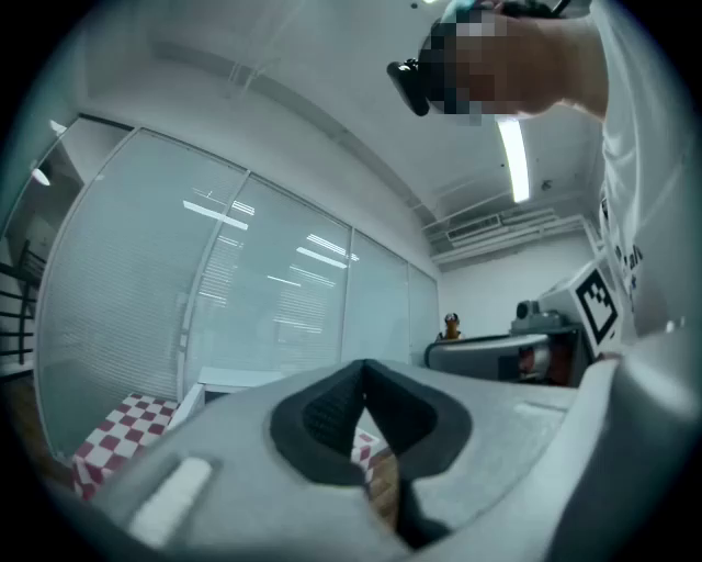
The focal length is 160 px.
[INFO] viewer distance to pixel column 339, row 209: 70.1 inches
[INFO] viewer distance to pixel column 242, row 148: 42.5 inches
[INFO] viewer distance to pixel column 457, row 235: 112.5 inches
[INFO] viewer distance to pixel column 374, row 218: 87.2 inches
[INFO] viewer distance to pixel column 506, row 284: 103.7 inches
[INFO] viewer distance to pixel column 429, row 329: 109.3 inches
